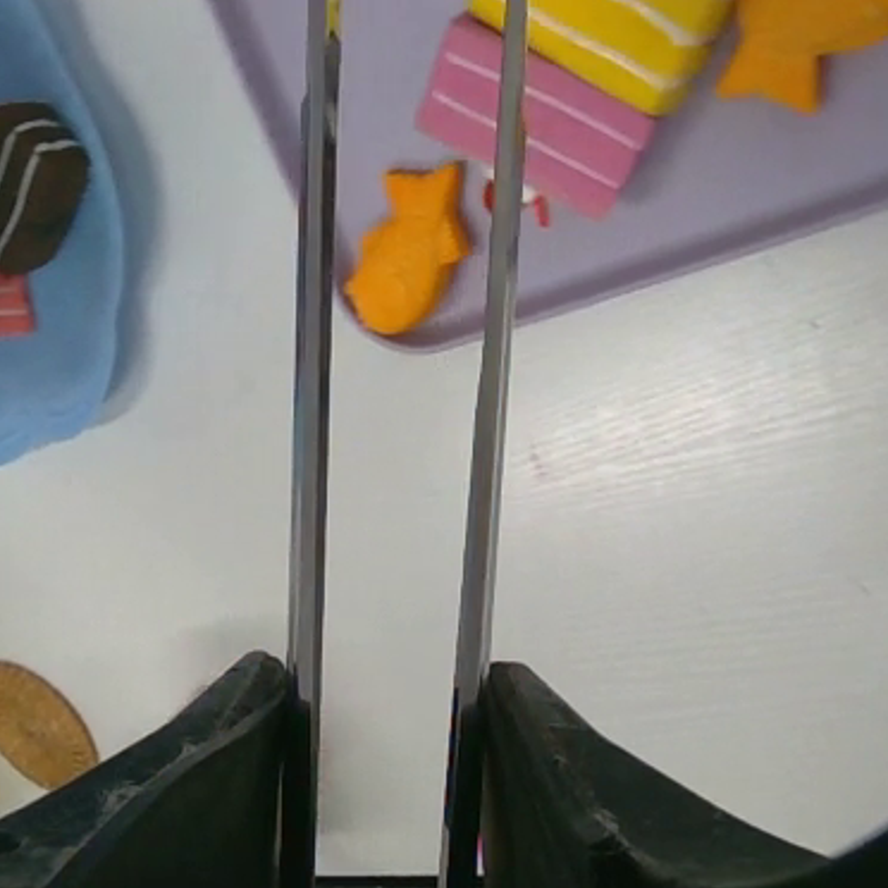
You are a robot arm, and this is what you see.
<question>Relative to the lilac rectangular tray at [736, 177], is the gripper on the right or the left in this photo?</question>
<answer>left</answer>
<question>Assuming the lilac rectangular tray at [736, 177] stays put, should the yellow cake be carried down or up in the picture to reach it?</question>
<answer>down</answer>
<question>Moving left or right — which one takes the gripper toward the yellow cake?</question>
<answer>right</answer>
